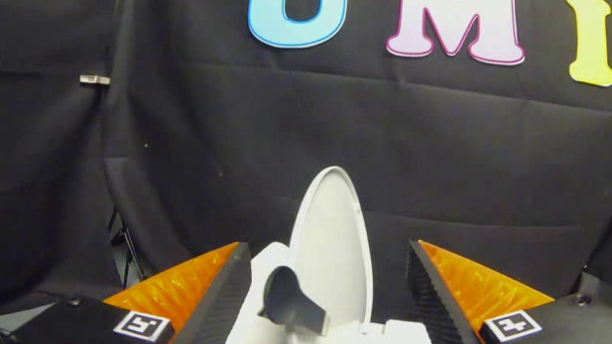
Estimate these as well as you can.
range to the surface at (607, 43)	21 in.
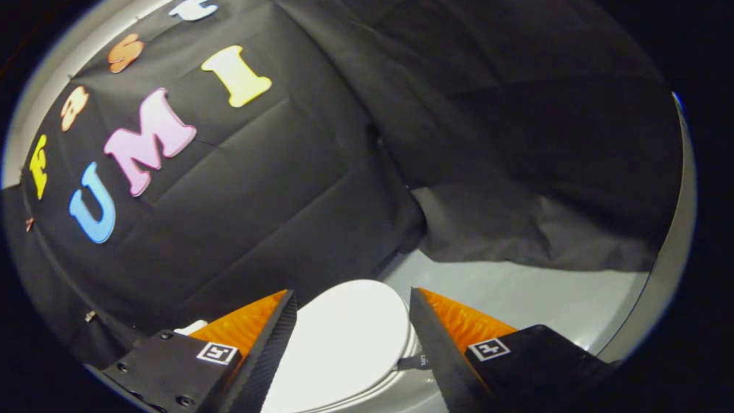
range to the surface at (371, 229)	37 in.
